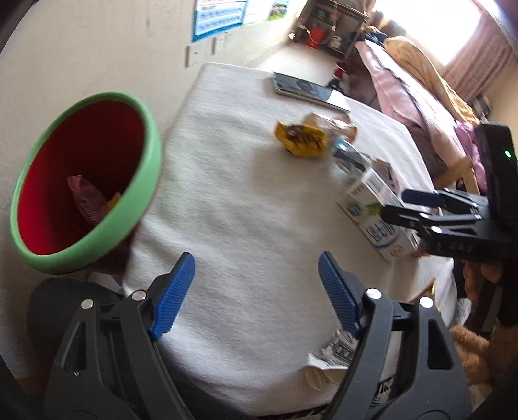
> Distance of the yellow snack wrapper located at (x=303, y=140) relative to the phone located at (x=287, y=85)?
Best guess: 16.1 cm.
